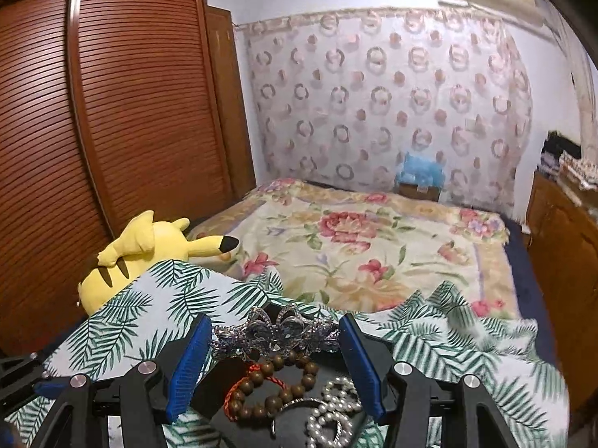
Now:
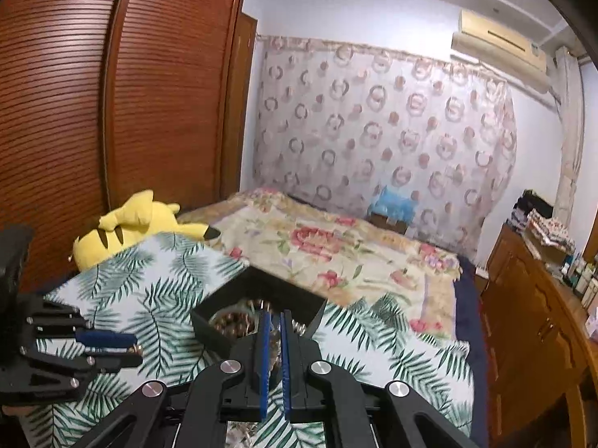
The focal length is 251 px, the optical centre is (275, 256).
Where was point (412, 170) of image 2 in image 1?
[431, 130]
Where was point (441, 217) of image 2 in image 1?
[471, 175]
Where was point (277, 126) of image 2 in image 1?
[280, 113]
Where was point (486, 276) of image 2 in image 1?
[528, 231]
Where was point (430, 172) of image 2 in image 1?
[451, 129]
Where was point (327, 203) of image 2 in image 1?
[350, 183]
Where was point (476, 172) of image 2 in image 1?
[496, 121]
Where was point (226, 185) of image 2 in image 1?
[239, 184]
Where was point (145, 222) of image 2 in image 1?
[148, 248]
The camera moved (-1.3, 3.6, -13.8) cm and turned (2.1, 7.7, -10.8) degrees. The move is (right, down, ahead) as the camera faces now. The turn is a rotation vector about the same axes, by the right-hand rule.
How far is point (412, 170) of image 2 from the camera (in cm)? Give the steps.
Match in image 1: (431, 130)
Lens distortion: too large to triangulate
Estimated depth ≈ 170.7 cm
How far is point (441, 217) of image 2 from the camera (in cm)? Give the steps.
Match in image 1: (471, 175)
Lens distortion: too large to triangulate
Estimated depth ≈ 168.3 cm
